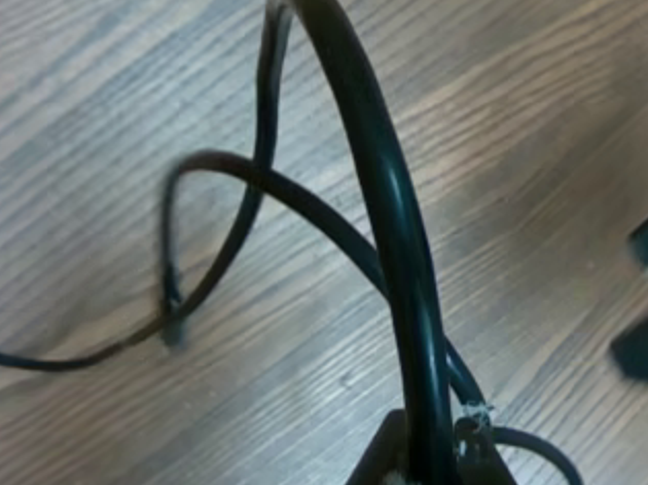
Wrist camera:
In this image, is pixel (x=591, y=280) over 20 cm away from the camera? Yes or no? yes
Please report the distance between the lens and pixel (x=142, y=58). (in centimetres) It's 35.0 cm away.
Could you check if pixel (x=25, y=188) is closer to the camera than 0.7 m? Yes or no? yes
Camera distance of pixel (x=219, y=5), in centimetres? Close to 35.5 cm.
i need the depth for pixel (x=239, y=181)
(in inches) 14.2 in or so.
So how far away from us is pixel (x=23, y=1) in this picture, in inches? 13.4 in.
